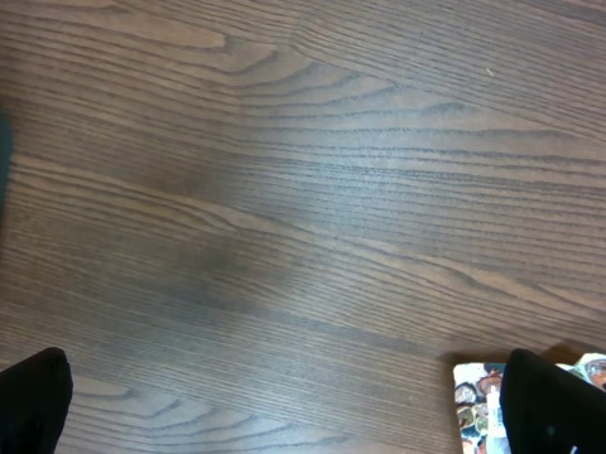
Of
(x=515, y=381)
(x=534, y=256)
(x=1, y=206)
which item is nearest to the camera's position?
(x=515, y=381)

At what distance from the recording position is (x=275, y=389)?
13.20 inches

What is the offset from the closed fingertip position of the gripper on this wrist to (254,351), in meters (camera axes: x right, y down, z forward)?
(-0.033, 0.067, 0.235)

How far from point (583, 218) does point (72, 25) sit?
0.42 m

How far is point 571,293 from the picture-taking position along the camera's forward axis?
0.34 meters

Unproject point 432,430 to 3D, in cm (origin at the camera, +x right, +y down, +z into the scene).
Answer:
(10.9, 17.2, 35.0)

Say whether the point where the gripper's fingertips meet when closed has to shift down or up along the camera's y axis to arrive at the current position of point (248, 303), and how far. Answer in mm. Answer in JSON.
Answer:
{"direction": "down", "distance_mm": 27}

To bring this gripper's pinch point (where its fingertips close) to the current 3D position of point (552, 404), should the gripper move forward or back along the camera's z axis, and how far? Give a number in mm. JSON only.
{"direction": "back", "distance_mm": 19}

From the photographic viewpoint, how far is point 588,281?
34.5cm

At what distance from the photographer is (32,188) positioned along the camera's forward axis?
0.30 m

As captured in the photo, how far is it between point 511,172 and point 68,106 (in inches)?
13.52

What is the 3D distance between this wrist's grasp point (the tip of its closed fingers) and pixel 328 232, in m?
0.23

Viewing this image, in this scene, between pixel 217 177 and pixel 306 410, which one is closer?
pixel 217 177

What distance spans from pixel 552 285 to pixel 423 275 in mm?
108

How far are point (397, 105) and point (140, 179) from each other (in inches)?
8.00

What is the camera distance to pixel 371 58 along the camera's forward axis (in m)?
0.31

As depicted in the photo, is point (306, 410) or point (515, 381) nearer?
point (515, 381)

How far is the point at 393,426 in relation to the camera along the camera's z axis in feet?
1.14

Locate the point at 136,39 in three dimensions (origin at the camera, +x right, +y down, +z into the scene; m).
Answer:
(-0.123, -0.138, 0.295)

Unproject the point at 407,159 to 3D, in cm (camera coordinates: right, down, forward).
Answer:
(8.0, -5.2, 32.1)

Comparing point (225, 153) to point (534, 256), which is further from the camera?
point (534, 256)

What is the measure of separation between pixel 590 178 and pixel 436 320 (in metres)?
0.17

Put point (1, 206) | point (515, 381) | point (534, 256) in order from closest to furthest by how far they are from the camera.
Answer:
point (515, 381) < point (1, 206) < point (534, 256)

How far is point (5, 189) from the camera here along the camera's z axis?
300 millimetres

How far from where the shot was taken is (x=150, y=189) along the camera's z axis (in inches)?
12.15

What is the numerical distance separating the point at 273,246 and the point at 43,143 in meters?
0.19

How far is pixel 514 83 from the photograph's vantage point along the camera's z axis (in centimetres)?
32.1
